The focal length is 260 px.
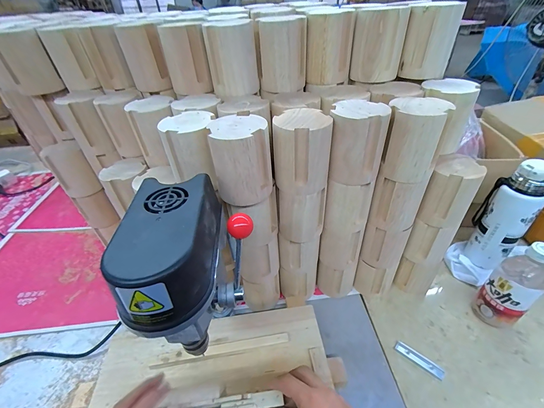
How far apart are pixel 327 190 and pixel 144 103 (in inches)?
13.31

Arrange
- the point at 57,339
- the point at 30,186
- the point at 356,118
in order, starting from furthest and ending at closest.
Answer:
the point at 30,186 → the point at 57,339 → the point at 356,118

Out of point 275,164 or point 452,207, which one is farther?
point 452,207

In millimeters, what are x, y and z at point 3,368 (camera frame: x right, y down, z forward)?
(-518, 318, 504)

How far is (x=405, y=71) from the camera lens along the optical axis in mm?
439

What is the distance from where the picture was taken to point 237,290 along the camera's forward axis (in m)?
0.318

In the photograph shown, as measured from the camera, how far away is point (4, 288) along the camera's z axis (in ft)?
2.150

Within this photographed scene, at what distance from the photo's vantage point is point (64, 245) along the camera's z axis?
0.757 metres

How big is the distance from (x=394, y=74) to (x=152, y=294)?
484 millimetres

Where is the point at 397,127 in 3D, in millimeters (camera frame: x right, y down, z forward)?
(164, -100, 341)

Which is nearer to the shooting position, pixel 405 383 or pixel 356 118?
pixel 356 118

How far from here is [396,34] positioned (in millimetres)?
396

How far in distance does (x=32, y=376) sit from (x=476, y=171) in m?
0.843

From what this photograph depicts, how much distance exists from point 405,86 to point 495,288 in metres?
0.384

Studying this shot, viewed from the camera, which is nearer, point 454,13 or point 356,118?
point 356,118

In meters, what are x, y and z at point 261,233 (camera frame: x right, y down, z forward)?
(-0.017, 0.046, 0.413)

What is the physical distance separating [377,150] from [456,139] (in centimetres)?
17.1

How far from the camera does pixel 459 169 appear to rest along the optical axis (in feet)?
1.290

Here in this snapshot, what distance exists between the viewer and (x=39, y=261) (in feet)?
2.372

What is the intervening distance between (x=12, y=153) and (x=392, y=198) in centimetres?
181.0

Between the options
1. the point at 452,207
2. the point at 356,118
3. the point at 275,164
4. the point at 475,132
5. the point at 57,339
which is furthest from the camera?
the point at 475,132

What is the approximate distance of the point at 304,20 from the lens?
1.275 feet

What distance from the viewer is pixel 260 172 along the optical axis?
0.337 meters
